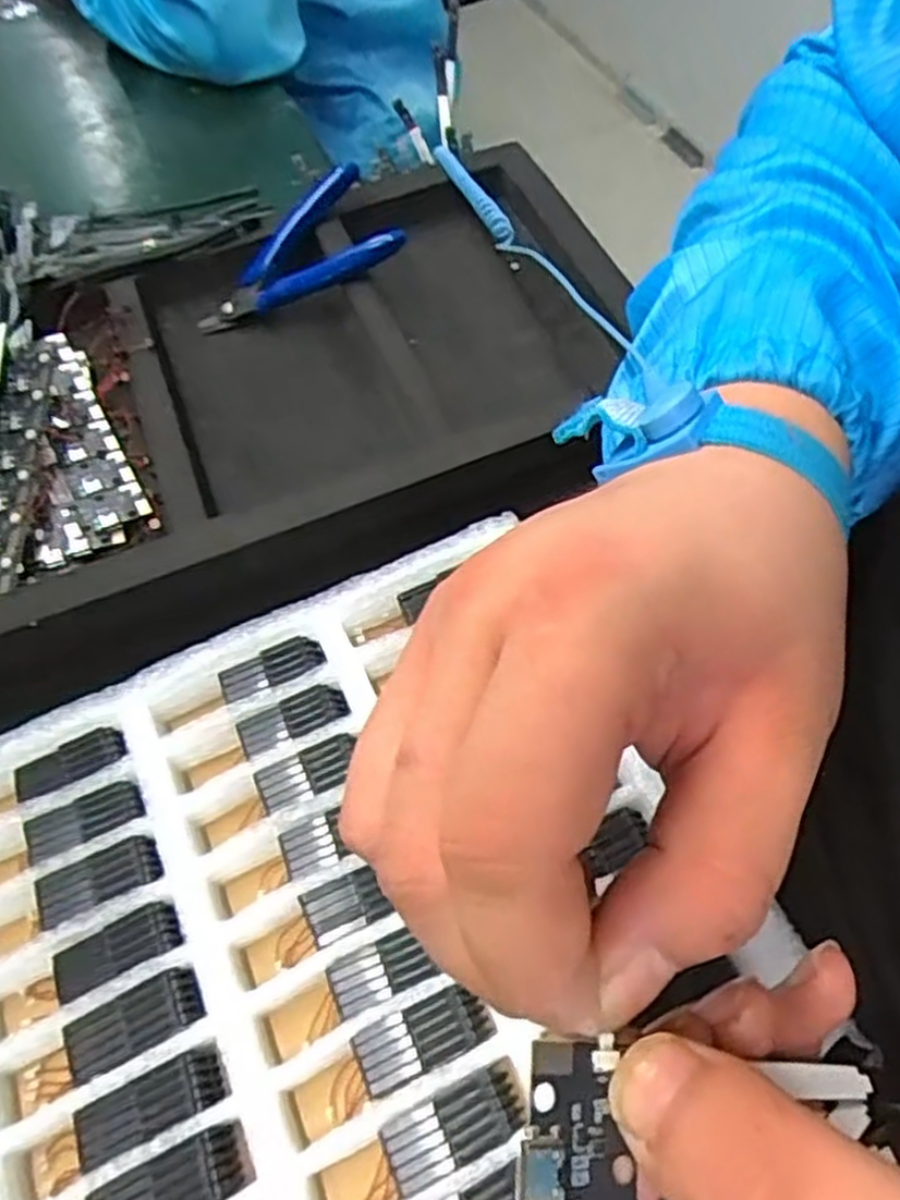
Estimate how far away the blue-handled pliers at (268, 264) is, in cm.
45.8
